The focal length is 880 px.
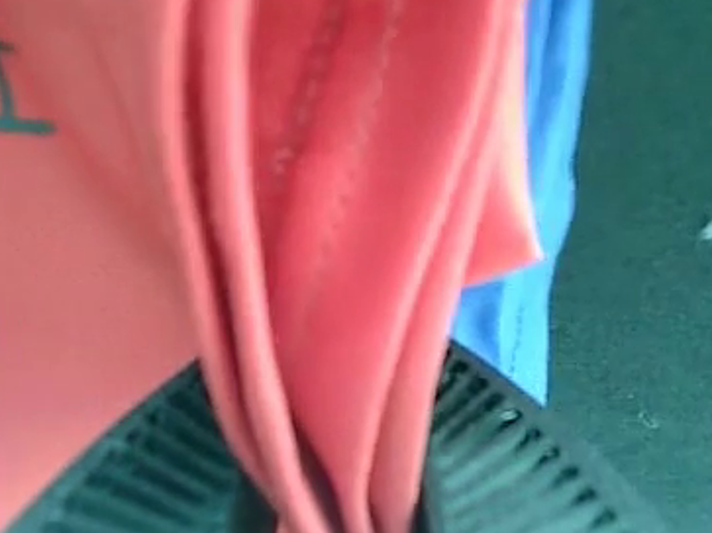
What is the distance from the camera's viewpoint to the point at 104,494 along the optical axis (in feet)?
0.312

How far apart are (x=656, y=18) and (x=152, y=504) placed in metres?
0.241

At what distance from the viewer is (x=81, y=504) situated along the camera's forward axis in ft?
0.307

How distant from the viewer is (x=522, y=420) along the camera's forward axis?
0.104 m

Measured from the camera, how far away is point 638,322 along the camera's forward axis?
27.0 centimetres

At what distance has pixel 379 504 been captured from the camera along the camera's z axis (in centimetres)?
10.0

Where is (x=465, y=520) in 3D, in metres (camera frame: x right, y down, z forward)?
(0.011, 0.025, 0.091)

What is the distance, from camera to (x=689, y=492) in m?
0.274

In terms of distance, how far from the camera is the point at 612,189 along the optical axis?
26.9 centimetres

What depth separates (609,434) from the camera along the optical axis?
26.5cm

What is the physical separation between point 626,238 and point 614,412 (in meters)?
0.053

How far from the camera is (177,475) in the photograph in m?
0.098

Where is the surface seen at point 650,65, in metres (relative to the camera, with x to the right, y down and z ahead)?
(0.095, -0.064, 0.276)

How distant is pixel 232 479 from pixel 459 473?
0.081 ft

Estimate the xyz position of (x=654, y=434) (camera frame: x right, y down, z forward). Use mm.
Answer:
(91, 51, 270)

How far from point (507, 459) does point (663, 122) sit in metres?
0.208
